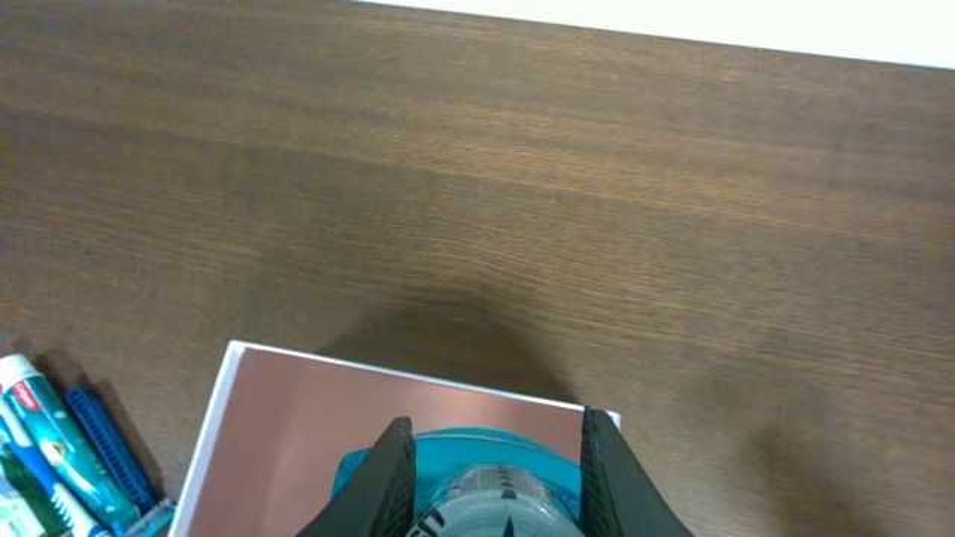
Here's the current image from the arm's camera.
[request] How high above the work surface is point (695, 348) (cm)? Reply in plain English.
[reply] Its height is 0.0 centimetres.
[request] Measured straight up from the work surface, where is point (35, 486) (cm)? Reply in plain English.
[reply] Its height is 1.9 centimetres.
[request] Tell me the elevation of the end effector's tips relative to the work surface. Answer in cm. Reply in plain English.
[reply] The drop is 22.5 centimetres.
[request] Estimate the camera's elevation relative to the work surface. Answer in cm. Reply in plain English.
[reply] It's 32.6 centimetres up.
